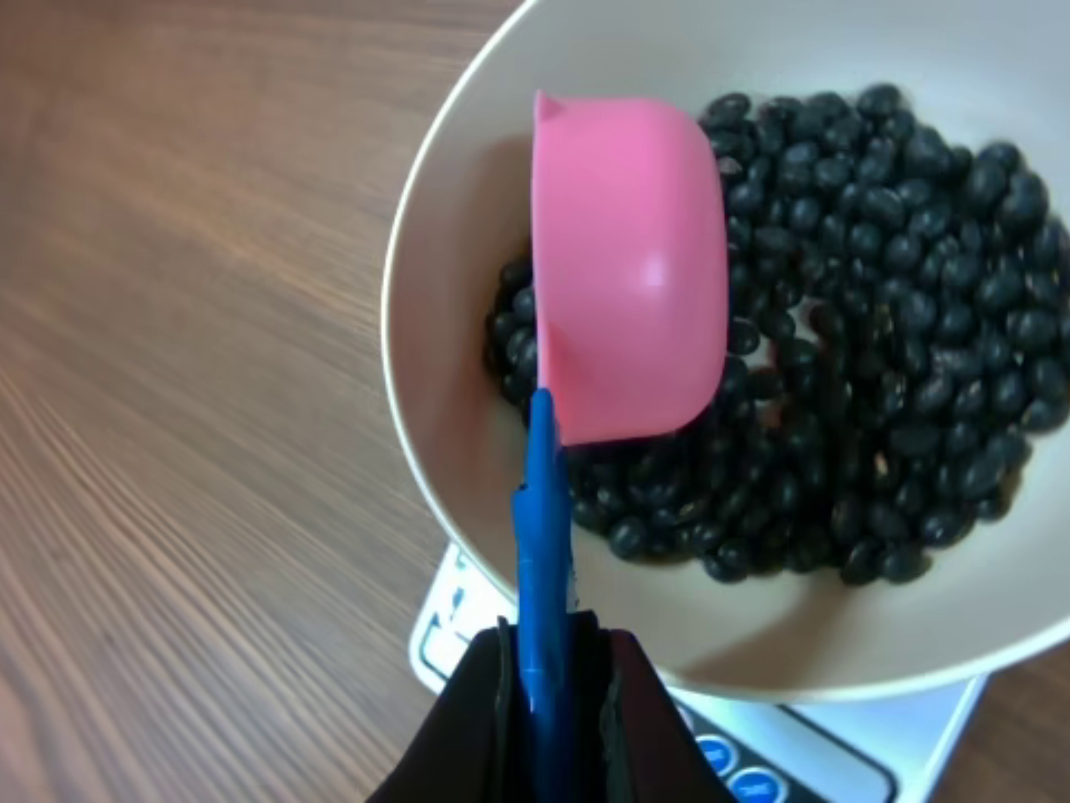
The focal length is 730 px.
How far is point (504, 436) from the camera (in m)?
0.185
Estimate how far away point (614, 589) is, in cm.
15.7
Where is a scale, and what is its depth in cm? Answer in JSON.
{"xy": [848, 750], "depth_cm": 18.0}
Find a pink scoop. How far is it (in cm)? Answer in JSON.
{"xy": [625, 197], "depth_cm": 12.4}
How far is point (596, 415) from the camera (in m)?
0.133
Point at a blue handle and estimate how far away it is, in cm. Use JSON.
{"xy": [540, 498], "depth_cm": 9.2}
